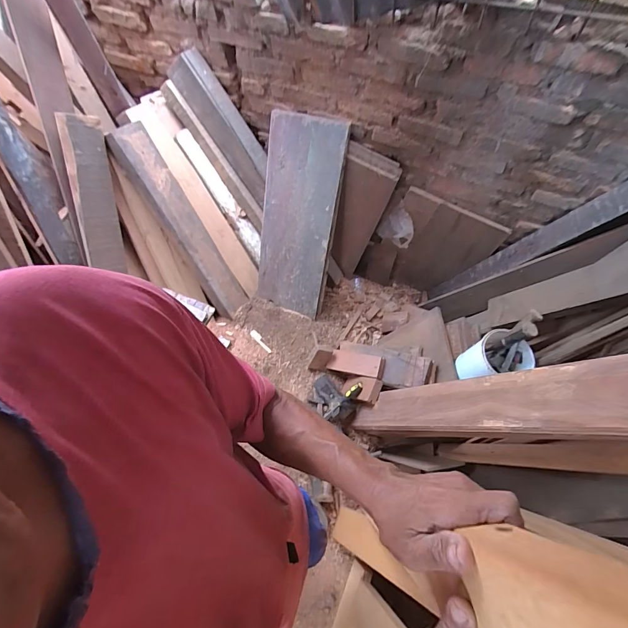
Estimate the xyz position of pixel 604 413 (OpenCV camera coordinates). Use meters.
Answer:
(0.464, 0.160, 0.543)

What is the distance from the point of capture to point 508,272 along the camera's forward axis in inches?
49.36

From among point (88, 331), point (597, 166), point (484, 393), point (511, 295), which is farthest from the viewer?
point (511, 295)

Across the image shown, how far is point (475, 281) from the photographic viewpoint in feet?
4.526

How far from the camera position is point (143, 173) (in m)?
1.149

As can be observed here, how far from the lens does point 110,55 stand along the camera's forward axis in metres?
1.285

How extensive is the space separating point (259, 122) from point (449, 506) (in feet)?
4.489

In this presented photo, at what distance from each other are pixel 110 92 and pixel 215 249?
0.570m

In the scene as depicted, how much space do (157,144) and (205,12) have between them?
1.298 ft

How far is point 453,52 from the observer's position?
2.897ft

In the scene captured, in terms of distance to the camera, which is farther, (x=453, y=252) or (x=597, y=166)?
(x=453, y=252)

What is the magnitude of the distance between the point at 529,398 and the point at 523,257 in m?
0.709

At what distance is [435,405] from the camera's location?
36.59 inches

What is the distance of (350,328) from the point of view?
1.549m

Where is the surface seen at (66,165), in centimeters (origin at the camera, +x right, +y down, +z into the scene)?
(-70.2, -41.9, 105.2)

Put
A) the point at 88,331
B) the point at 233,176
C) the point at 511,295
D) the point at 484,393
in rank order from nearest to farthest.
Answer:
the point at 88,331, the point at 484,393, the point at 511,295, the point at 233,176

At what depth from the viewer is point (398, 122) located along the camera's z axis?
3.665 feet

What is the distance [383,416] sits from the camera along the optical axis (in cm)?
114.8

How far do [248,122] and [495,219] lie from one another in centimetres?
96.5

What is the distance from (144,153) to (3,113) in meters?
0.322

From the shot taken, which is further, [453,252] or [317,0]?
[453,252]

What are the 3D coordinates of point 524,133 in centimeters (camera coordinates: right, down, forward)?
(58.8, -49.8, 97.5)

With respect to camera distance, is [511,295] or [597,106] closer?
[597,106]
